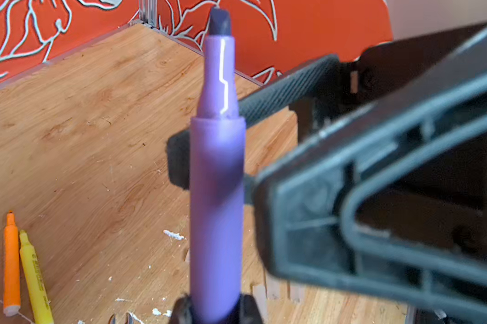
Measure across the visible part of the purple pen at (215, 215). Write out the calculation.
Physical size ~ 1.4 cm
Endpoints: (190, 215), (242, 215)
Size in pixels = 242 - 190 = 52 px
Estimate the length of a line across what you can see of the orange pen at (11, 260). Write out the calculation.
Physical size ~ 11.8 cm
Endpoints: (11, 211), (11, 315)
Size in pixels = 315 - 211 = 104 px
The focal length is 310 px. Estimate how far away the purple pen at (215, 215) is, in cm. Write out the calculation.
Depth = focal length * physical size / size in pixels = 310 * 1.4 / 52 = 8.3 cm
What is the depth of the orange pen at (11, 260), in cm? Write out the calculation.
Depth = focal length * physical size / size in pixels = 310 * 11.8 / 104 = 35.2 cm
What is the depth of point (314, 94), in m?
0.122
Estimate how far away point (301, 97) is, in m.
0.119
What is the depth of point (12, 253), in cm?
35.9
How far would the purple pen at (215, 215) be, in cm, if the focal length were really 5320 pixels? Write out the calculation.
Depth = focal length * physical size / size in pixels = 5320 * 1.4 / 52 = 143.2 cm
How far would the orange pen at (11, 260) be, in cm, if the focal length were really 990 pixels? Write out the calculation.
Depth = focal length * physical size / size in pixels = 990 * 11.8 / 104 = 112.3 cm
